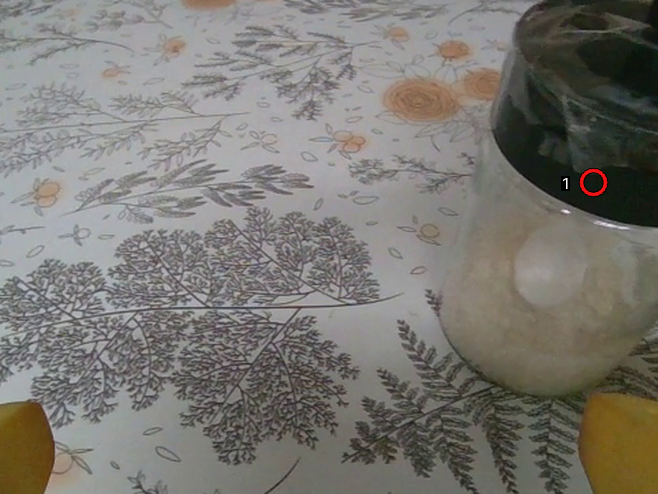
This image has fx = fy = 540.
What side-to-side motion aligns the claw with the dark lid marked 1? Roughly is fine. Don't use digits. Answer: fifty-eight millimetres to the right
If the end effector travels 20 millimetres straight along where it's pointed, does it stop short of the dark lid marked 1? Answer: yes
